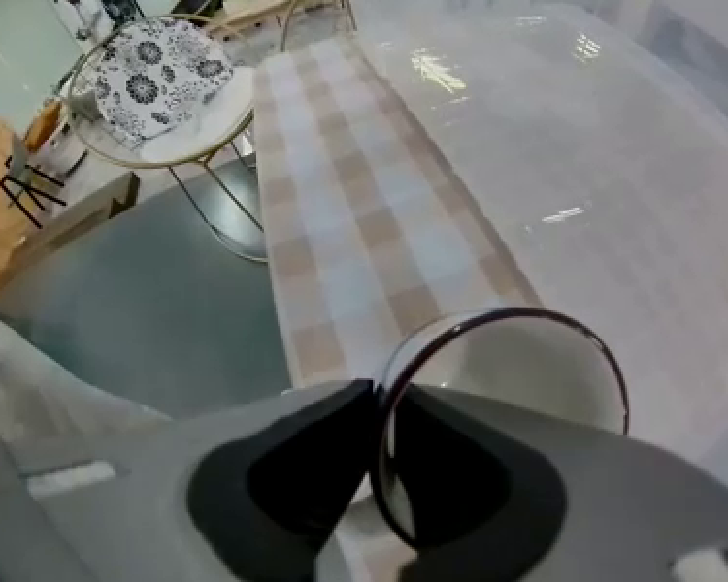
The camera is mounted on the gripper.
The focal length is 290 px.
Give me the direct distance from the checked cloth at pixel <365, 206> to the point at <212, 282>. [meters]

1.012 metres.

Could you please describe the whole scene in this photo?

A gripper with black fingertips is holding the rim of a pale, dark-edged cup or bowl above a table. The table has a shiny, pale surface with a beige and white checked runner lying along it. Beyond it there is a round-framed metal chair with a patterned cushion, along with other furniture in the background.

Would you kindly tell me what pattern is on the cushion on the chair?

The cushion has a dark floral pattern on a white background.

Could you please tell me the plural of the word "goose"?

The plural is "geese".

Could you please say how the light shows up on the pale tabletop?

Bright white reflections of light can be seen on its shiny surface.

